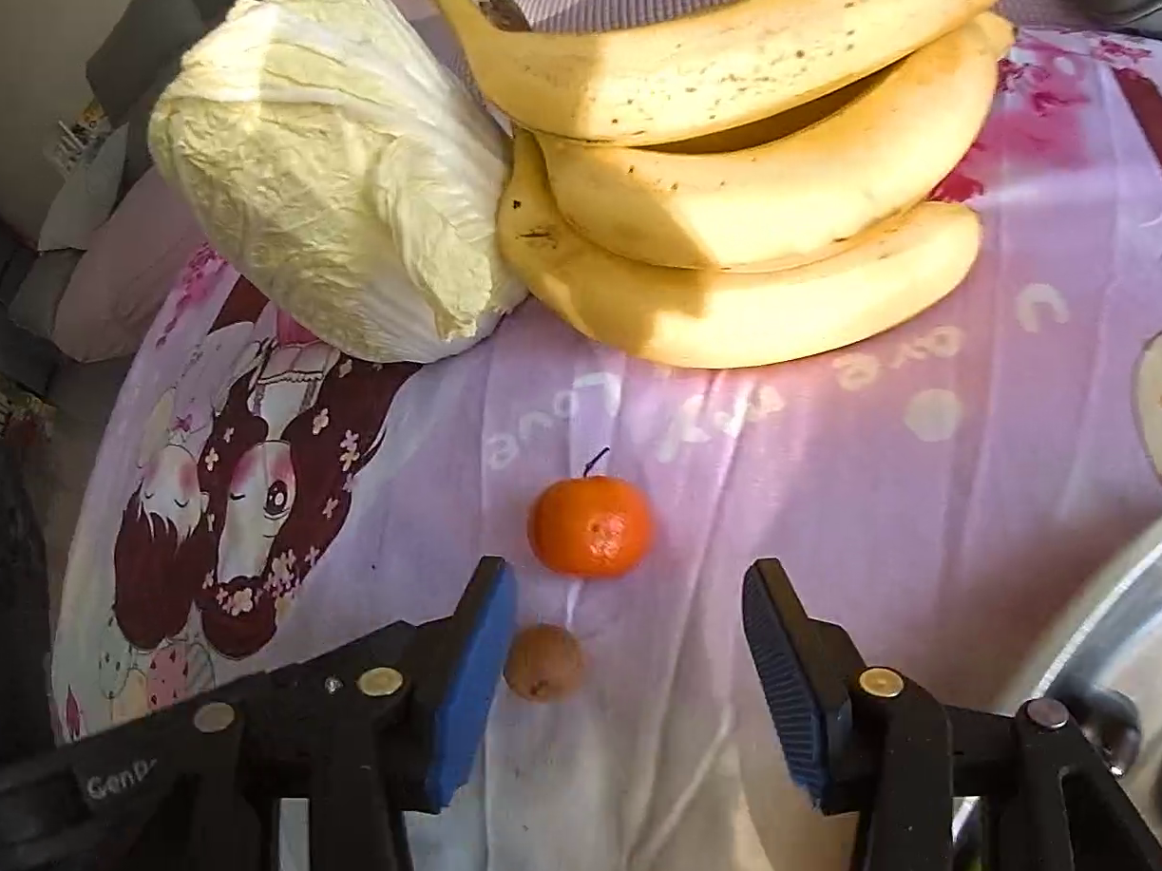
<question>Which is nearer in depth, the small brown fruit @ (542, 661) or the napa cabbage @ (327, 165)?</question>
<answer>The napa cabbage is closer to the camera.</answer>
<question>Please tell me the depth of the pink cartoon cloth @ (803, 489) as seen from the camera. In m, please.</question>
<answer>The camera is 0.171 meters from the pink cartoon cloth @ (803, 489).</answer>
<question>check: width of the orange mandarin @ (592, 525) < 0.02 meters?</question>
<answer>Nope.</answer>
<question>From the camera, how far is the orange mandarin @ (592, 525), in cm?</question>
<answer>Depth: 16.5 centimeters.</answer>
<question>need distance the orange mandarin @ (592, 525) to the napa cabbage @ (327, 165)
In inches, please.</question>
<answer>My estimate is 5.0 inches.</answer>
